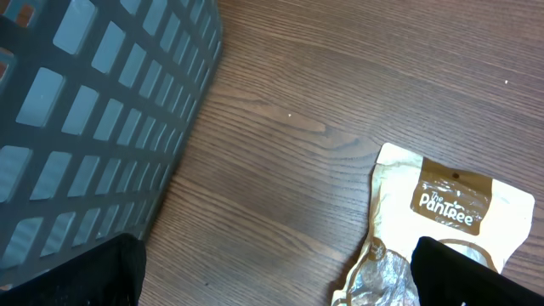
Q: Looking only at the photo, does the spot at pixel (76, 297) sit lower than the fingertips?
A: yes
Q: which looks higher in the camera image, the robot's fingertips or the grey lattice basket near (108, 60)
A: the grey lattice basket near (108, 60)
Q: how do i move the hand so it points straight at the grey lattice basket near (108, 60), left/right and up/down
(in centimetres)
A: 8.9 left, 5.2 up
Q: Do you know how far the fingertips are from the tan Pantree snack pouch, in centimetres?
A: 24.5
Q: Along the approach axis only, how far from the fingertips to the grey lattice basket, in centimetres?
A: 8.6
